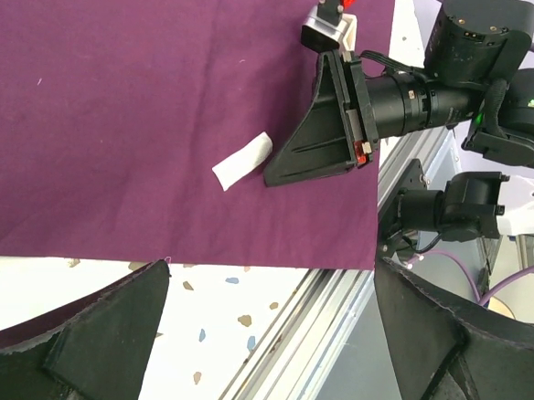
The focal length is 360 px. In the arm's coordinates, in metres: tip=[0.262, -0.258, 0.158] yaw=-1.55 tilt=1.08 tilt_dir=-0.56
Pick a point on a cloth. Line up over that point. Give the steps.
Cloth: pixel (130, 86)
Where the gripper would land: (126, 236)
Gap right in the image: about 0.002 m
Gap up in the image: about 0.105 m
Image right, in the arm's axes = (cos(yaw), sin(yaw)) = (cos(-1.55), sin(-1.55)) = (0.021, -1.000)
Image up, in the arm's axes = (-sin(yaw), cos(yaw)) = (1.000, 0.021)
Move = gap right * image right + gap up * image up = 0.002 * (0.021, -1.000) + 0.105 * (1.000, 0.021) = (0.105, 0.000) m
Goal = tip + move = (0.262, -0.258) + (0.105, 0.000) = (0.367, -0.258) m
Distance to move = sqrt(0.105^2 + 0.000^2) = 0.105 m
Lined up to begin with (within 0.02 m)? 0.105 >= 0.02, so no
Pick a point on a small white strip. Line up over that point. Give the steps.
Small white strip: pixel (241, 163)
Where the gripper would land: (126, 236)
Gap right in the image: about 0.104 m
Gap up in the image: about 0.058 m
Image right, in the arm's axes = (cos(yaw), sin(yaw)) = (cos(-1.55), sin(-1.55)) = (0.021, -1.000)
Image up, in the arm's axes = (-sin(yaw), cos(yaw)) = (1.000, 0.021)
Move = gap right * image right + gap up * image up = 0.104 * (0.021, -1.000) + 0.058 * (1.000, 0.021) = (0.060, -0.103) m
Goal = tip + move = (0.262, -0.258) + (0.060, -0.103) = (0.322, -0.361) m
Distance to move = sqrt(0.060^2 + (-0.103)^2) = 0.119 m
Lined up to begin with (within 0.02 m)? 0.119 >= 0.02, so no
